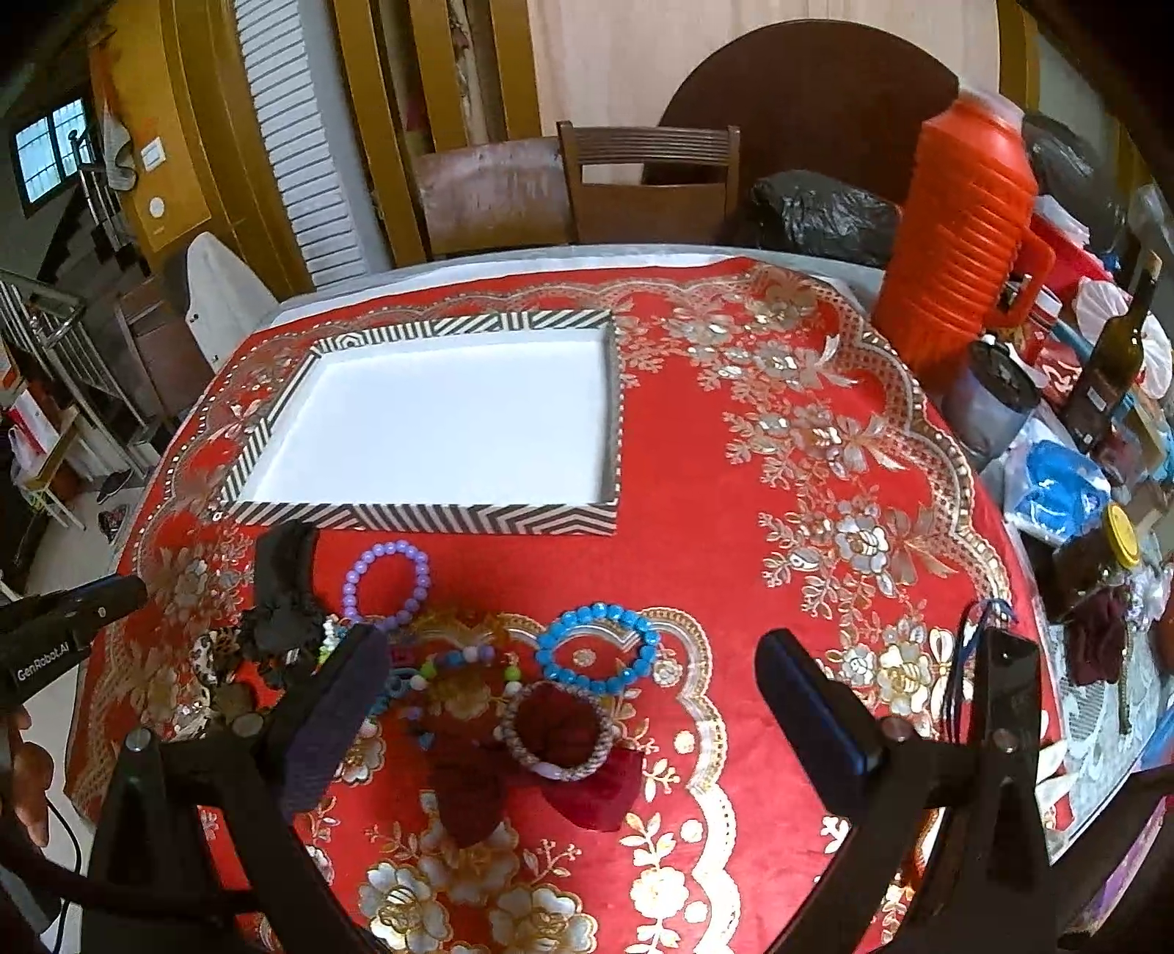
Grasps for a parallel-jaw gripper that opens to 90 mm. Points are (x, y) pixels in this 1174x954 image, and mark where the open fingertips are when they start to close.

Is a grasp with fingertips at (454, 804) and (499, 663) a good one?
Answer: No

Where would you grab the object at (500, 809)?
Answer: [[492, 725], [641, 805]]

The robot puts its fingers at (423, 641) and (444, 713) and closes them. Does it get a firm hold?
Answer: Yes

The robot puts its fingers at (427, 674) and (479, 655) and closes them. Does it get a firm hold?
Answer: No

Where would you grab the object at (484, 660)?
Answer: [[442, 641], [464, 690]]

